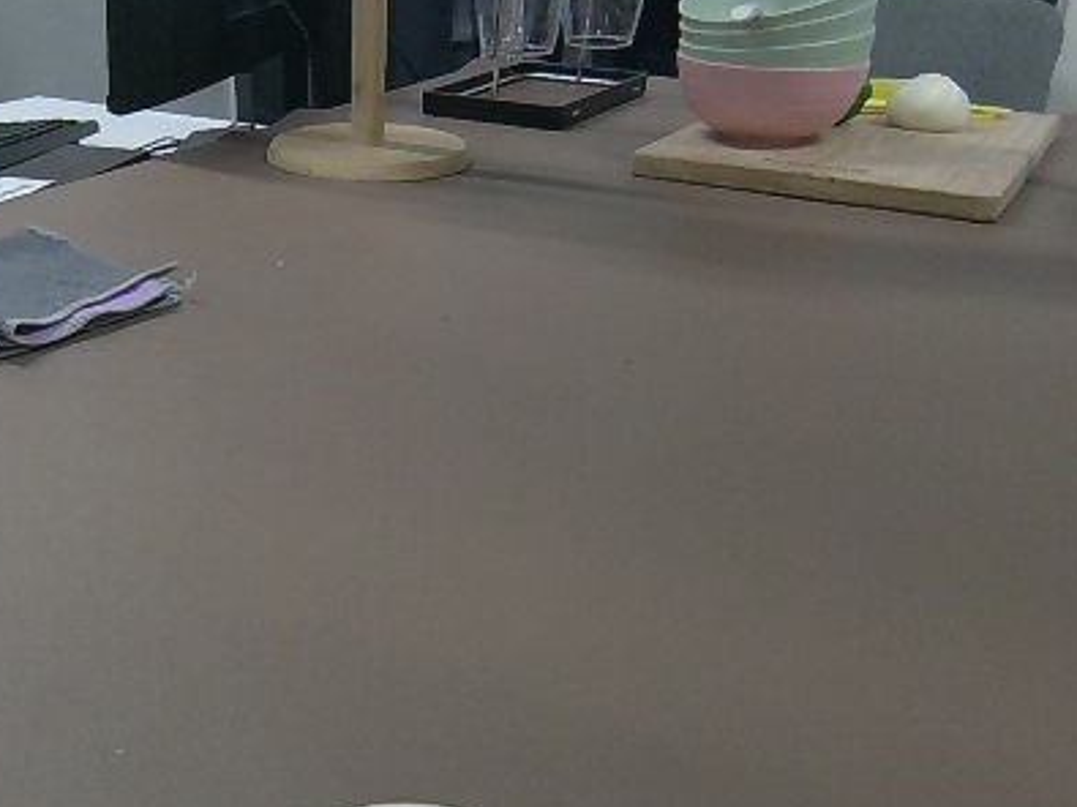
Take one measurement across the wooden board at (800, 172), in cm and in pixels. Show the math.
Real size ≈ 24.5 cm
Endpoints: (661, 177), (1034, 165)
Size in pixels = sqrt((1034 - 661)^2 + (177 - 165)^2) = 373 px
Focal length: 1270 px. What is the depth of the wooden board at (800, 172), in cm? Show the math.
Depth = focal length * real size / size in pixels = 1270 * 24.5 / 373 = 83.4 cm
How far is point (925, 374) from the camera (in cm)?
54.8
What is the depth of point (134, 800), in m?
0.299
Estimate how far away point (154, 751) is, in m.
0.316
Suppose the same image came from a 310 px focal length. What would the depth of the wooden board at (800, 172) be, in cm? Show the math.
Depth = focal length * real size / size in pixels = 310 * 24.5 / 373 = 20.4 cm
